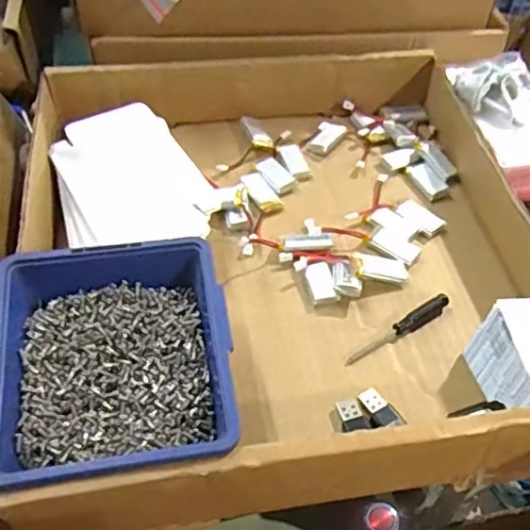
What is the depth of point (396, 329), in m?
0.393
